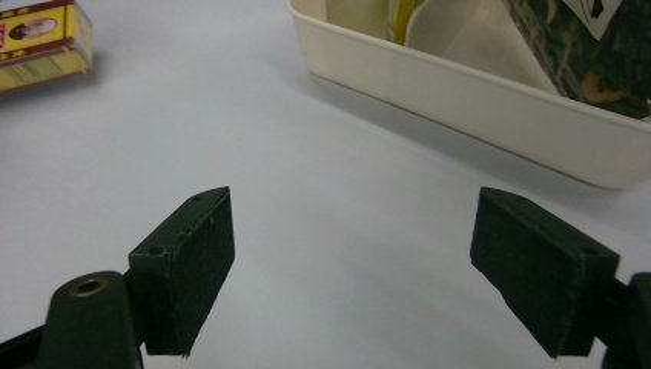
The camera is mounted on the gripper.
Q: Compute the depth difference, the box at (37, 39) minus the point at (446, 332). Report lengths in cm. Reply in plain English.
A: Measured from the camera, the box at (37, 39) sits behind the point at (446, 332) by 11.0 centimetres.
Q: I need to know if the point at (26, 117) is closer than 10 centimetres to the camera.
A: nope
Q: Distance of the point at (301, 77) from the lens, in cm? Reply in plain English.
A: From the lens, the point at (301, 77) is about 24.5 centimetres away.
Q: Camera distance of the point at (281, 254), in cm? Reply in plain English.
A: Seen from the camera, the point at (281, 254) lies at a depth of 16.7 centimetres.
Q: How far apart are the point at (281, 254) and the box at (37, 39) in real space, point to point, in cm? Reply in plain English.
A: Between the point at (281, 254) and the box at (37, 39), the distance is 25.8 centimetres.
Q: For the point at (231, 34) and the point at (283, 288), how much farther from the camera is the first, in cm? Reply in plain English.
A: Taking the point at (283, 288) as the reference, the point at (231, 34) is farther away by 12.8 centimetres.
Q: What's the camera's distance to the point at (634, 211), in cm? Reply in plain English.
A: The point at (634, 211) lies at roughly 16.4 centimetres from the camera.
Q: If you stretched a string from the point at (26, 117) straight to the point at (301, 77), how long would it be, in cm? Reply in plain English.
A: The distance of the point at (26, 117) from the point at (301, 77) is about 20.6 centimetres.
